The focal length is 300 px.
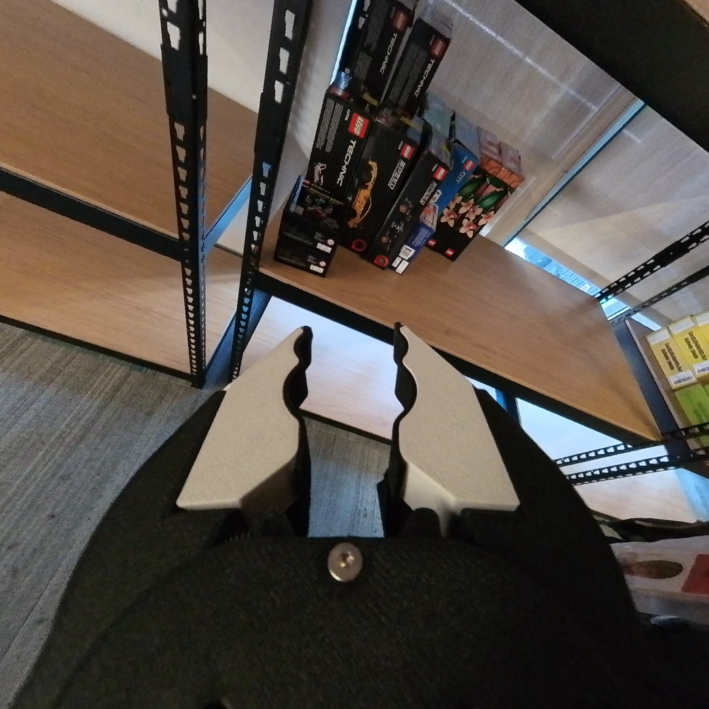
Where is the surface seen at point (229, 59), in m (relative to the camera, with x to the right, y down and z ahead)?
(-0.346, -0.816, 0.823)

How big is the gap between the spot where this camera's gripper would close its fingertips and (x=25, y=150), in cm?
76.0

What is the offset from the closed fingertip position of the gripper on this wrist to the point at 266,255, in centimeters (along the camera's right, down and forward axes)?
(-18.1, -19.1, 46.2)

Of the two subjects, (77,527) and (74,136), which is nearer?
(74,136)

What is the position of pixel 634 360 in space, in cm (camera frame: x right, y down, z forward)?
(106.3, 2.3, 112.8)

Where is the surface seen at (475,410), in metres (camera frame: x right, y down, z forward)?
(0.035, 0.016, 0.085)

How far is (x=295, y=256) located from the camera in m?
0.608

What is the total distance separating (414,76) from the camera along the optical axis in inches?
22.43

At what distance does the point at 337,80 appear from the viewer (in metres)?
0.539

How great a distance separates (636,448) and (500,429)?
1.168 m

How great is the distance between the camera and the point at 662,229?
3.374 ft

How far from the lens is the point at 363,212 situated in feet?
2.130

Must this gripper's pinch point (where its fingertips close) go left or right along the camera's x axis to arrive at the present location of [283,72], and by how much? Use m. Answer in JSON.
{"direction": "left", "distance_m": 0.083}

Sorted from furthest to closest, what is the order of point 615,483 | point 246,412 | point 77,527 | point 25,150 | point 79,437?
1. point 615,483
2. point 79,437
3. point 77,527
4. point 25,150
5. point 246,412

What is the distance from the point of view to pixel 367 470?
1.157m

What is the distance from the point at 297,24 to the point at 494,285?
0.795 m

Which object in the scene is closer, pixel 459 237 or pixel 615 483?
pixel 459 237

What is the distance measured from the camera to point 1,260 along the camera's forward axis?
0.940 metres

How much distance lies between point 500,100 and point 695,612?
109.6 cm

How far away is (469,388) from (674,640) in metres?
0.444

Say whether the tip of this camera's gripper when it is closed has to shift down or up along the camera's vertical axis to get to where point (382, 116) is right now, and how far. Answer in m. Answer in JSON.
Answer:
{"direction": "up", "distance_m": 0.416}

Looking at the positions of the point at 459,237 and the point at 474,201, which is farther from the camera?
the point at 459,237

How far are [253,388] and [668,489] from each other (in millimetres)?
2544

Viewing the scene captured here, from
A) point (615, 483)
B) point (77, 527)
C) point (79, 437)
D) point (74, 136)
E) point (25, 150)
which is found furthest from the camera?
point (615, 483)

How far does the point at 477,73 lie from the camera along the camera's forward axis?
787 mm

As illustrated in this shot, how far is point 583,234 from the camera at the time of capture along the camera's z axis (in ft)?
3.644

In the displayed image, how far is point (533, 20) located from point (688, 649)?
1.155 metres
